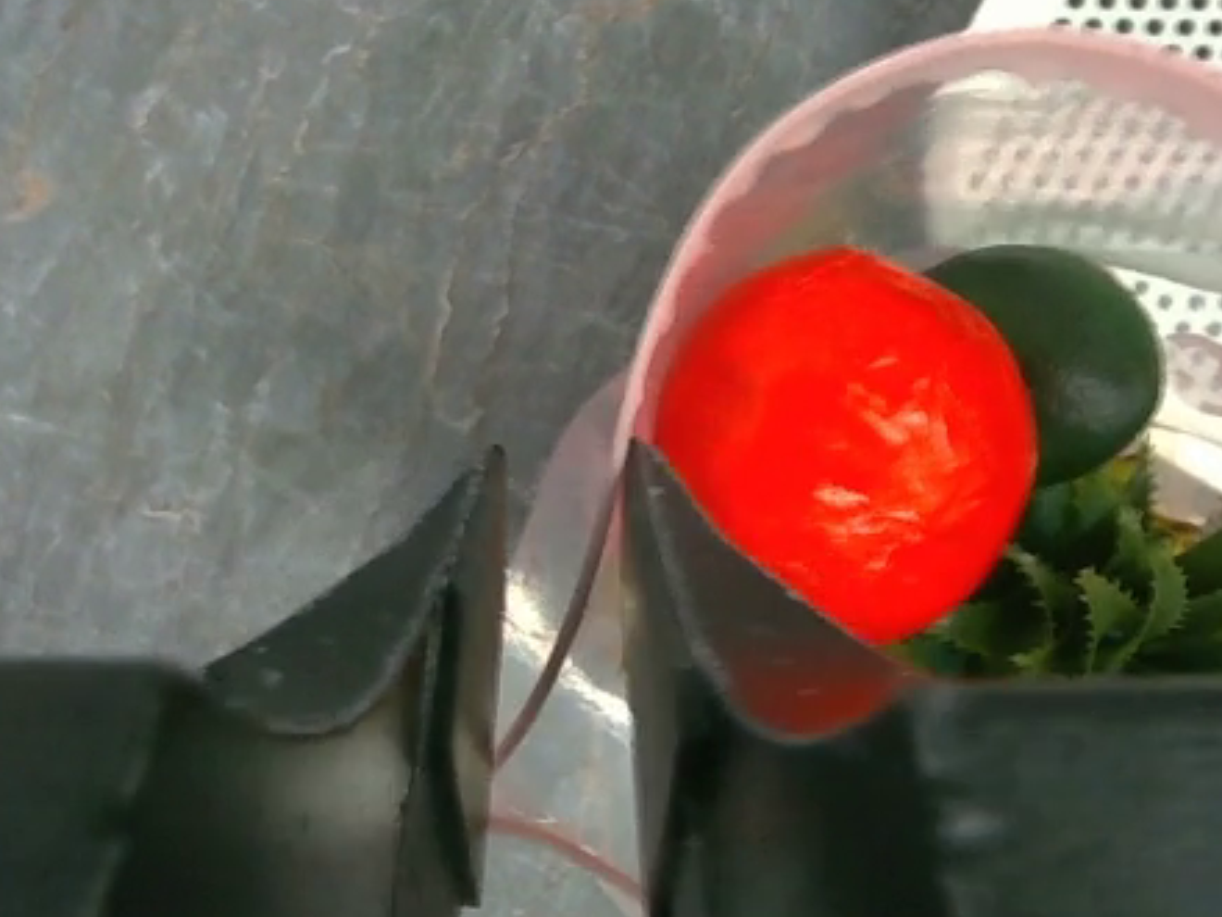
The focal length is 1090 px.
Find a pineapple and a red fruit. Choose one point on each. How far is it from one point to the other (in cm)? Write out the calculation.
Pineapple: pixel (1103, 584), depth ≈ 25.1 cm
Red fruit: pixel (845, 415), depth ≈ 19.4 cm
Difference across the image ≈ 8.6 cm
Depth difference = 25.1 - 19.4 = 5.7 cm
Straight-line distance = √(difference across the image² + depth difference²) = √(8.6² + 5.7²) = 10.3 cm
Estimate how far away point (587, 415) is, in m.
0.414
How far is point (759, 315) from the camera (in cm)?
20.5
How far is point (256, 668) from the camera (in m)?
0.078
